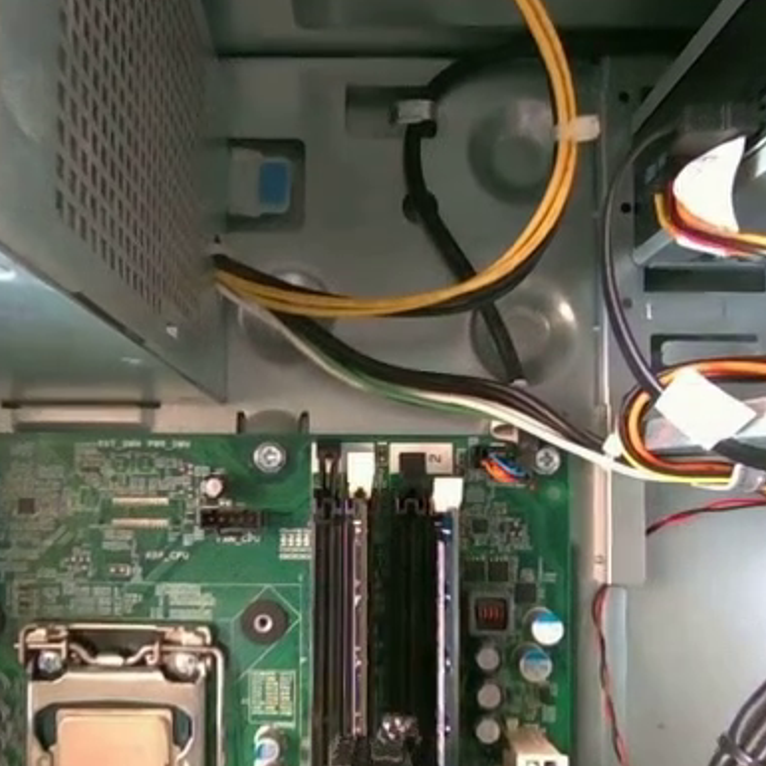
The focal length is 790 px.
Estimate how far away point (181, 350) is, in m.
0.158
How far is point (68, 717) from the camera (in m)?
0.201
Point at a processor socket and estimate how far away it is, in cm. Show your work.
Pixel: (122, 697)
Endpoints: (28, 750), (221, 750)
Apparent size = 221 - 28 = 193 px
Physical size ≈ 4.9 cm
Depth = focal length * physical size / apparent size = 790 * 4.9 / 193 = 20.1 cm
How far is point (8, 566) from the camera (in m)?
0.208
